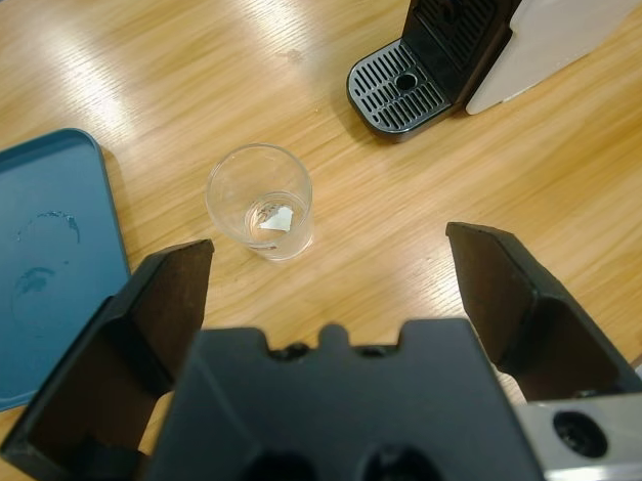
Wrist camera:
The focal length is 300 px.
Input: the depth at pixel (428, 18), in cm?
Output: approximately 25.4 cm
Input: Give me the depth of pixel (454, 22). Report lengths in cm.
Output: approximately 23.3 cm
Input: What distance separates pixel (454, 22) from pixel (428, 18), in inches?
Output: approximately 1.2 in
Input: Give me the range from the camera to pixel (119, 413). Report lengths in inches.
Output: approximately 2.8 in
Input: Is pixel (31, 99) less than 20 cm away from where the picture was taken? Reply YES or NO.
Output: NO
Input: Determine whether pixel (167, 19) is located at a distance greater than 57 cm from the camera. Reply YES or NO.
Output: NO
